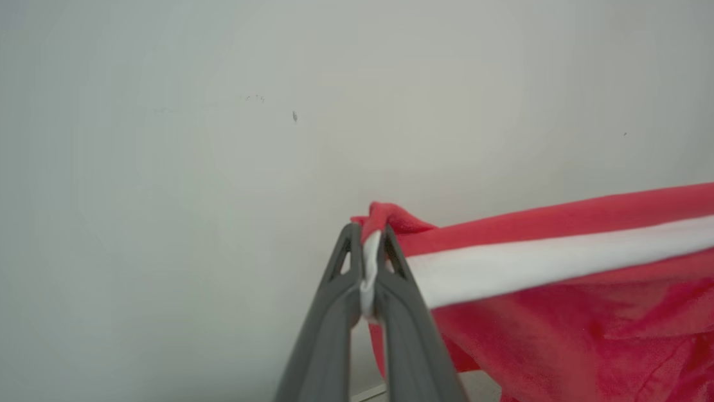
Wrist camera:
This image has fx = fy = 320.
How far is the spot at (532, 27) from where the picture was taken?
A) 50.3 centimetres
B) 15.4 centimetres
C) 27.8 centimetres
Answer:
C
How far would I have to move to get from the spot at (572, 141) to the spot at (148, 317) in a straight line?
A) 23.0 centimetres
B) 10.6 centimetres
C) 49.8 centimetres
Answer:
C
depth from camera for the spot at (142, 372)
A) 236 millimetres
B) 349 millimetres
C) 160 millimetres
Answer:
B
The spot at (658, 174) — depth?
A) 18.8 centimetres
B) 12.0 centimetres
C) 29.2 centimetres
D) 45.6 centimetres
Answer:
D
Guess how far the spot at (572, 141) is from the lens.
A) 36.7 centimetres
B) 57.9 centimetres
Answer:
A
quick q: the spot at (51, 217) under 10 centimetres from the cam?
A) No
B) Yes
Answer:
A
